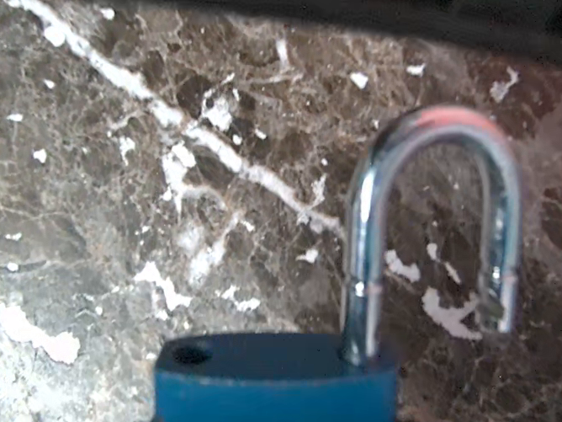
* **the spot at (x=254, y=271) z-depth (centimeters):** 19
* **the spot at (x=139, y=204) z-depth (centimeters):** 19
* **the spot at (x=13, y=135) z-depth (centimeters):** 20
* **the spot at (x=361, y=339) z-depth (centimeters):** 9
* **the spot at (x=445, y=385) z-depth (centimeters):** 19
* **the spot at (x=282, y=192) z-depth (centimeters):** 19
